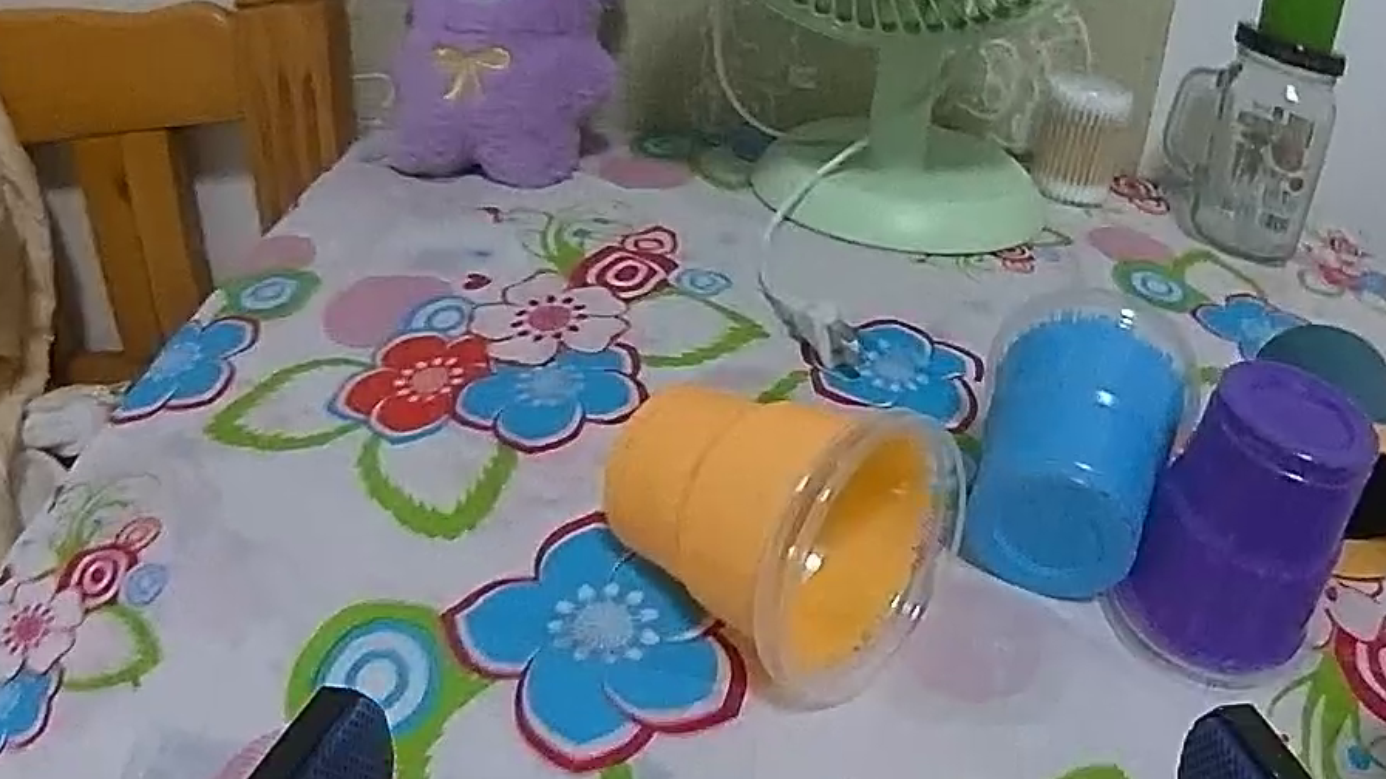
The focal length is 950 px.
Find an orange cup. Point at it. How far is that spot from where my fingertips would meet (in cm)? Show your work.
Where the fingertips would meet: at (774, 671), depth ≈ 13.1 cm
Orange cup: at (785, 534), depth ≈ 21.5 cm
Ahead = object depth - fingertip depth = 21.5 - 13.1 = 8.4 cm
Right of the fingertips ≈ 0.2 cm
Down from the fingertips ≈ -1.0 cm
Distance = √(ahead² + right² + down²) = √(8.4² + 0.2² + (-1.0)²) = 8.5 cm
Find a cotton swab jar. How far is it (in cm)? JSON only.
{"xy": [1085, 142], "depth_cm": 56.0}
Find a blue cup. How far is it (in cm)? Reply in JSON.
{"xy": [1068, 450], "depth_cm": 26.5}
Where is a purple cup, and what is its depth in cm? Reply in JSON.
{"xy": [1256, 541], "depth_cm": 23.8}
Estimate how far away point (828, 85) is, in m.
0.613
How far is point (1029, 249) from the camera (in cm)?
50.9
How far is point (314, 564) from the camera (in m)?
0.268
